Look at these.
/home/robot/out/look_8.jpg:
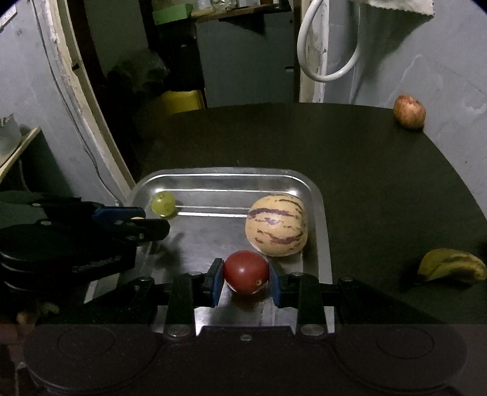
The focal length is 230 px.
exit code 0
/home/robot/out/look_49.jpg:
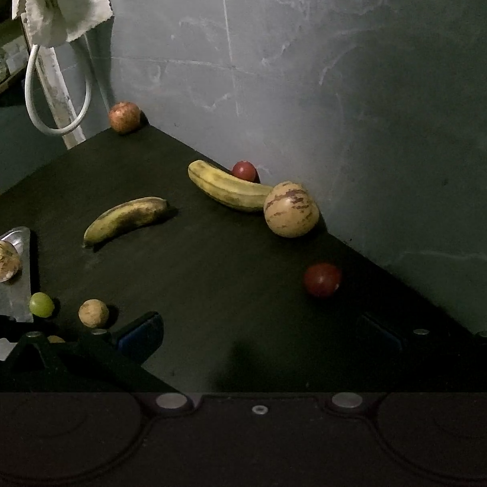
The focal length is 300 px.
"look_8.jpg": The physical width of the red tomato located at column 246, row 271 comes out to 2.8cm.
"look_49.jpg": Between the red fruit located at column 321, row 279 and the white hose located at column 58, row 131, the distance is 71.1cm.
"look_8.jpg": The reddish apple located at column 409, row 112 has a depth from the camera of 29.0cm.
